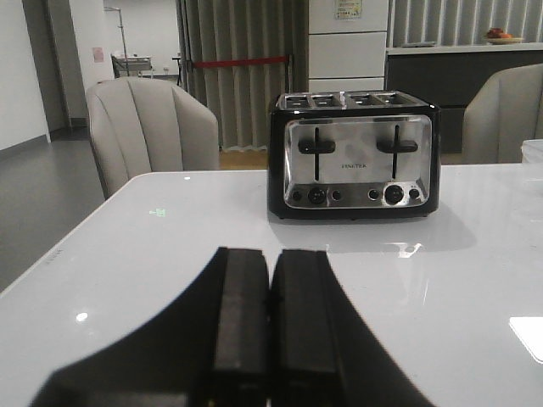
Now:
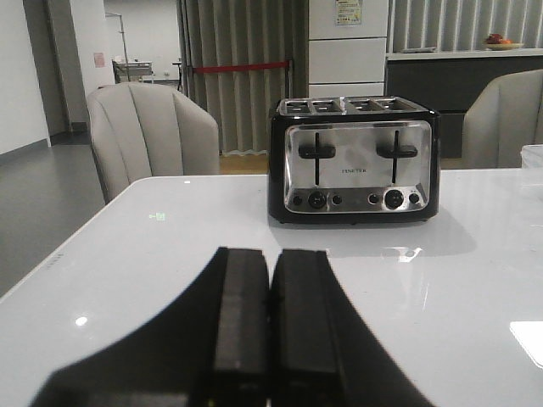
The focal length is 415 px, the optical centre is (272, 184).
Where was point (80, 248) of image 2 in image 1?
[79, 244]
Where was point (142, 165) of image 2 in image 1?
[141, 161]
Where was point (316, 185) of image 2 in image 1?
[316, 180]
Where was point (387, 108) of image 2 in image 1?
[387, 102]
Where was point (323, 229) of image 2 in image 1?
[323, 224]
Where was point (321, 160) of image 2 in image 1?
[320, 155]
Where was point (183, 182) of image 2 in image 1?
[183, 178]
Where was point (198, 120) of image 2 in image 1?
[197, 116]
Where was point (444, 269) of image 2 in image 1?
[444, 264]
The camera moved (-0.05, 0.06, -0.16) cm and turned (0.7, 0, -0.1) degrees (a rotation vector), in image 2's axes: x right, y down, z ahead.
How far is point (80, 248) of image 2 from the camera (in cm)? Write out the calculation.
Same point in image 1: (79, 244)
Lens distortion: small
Corrected for the turn = (79, 244) rotated by (-0.7, 0, 0.1) degrees = (79, 249)
Shift in x = 79 - 80 = -1 px, too small to triangulate
Depth by eye ≈ 60.3 cm
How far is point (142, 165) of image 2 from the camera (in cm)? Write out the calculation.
Same point in image 1: (141, 161)
Lens distortion: small
Corrected for the turn = (141, 161) rotated by (-0.7, 0, 0.1) degrees = (141, 166)
Shift in x = 141 - 142 = -1 px, too small to triangulate
Depth by eye ≈ 158.9 cm
